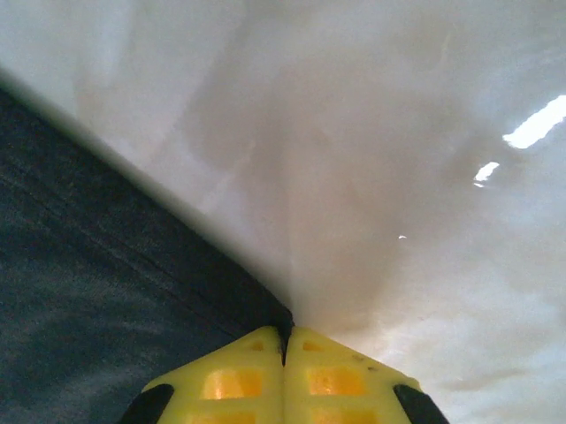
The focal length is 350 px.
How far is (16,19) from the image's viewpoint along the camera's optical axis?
67mm

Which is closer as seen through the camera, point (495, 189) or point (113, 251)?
point (495, 189)

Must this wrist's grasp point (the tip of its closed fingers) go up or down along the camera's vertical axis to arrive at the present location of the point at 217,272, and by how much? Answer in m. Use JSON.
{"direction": "up", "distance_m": 0.021}

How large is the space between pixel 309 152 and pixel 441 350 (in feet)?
0.208

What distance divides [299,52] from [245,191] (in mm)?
30

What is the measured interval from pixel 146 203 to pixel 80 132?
21mm

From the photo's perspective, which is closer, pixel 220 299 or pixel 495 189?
pixel 495 189

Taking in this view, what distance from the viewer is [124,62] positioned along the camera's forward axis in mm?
67

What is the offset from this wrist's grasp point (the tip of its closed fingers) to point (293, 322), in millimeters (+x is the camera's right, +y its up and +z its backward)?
(2, 6, -1)

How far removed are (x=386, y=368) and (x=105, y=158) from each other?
3.00 inches

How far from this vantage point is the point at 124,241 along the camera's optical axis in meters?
0.089

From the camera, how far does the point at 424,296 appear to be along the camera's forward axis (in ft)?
0.271

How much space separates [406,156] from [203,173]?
42 millimetres

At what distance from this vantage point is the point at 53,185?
0.280ft

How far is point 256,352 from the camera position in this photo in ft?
0.253

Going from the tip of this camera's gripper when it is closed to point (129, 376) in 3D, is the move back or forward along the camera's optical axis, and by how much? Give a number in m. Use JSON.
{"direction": "forward", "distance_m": 0.021}

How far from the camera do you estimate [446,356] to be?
0.300 feet

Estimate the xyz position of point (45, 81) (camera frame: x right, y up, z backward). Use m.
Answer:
(-0.050, 0.028, -0.073)

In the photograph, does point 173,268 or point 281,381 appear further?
point 173,268

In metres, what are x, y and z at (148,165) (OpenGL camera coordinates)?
(-0.030, 0.011, -0.078)

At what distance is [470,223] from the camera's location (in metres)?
0.071

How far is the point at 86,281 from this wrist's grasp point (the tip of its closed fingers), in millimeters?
58

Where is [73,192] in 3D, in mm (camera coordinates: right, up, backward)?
(-52, 6, -85)

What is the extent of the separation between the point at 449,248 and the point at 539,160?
2.4 centimetres

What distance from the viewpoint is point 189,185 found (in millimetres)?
79
